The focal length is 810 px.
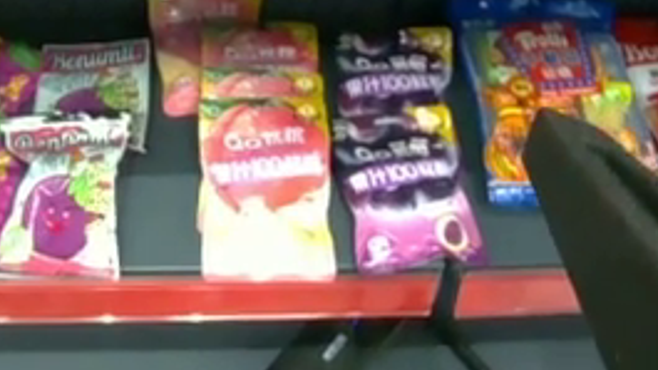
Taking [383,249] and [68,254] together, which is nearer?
[68,254]

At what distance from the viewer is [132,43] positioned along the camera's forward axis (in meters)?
0.763

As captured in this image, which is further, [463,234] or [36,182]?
[463,234]

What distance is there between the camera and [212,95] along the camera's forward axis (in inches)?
28.27

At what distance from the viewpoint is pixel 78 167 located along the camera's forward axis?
65.7 cm

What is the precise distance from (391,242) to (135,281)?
21.5 centimetres

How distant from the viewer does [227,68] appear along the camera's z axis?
0.748 metres

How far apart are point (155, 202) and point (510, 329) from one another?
605mm

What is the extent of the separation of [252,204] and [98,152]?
0.137 meters

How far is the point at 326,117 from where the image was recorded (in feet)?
2.383

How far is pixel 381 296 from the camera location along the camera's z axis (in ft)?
2.350

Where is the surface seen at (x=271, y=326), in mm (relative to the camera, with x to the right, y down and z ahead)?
(-76, 181, 1051)

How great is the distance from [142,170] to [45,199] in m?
0.096

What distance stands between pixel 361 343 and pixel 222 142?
432mm

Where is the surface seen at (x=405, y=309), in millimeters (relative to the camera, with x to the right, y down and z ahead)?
(62, 107, 733)

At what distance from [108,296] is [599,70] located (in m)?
0.496

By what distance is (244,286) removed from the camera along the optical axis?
0.676 metres

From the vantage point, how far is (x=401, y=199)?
28.48 inches

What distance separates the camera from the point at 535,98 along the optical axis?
30.87 inches

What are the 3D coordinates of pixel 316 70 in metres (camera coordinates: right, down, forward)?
(-0.014, -0.106, 0.772)
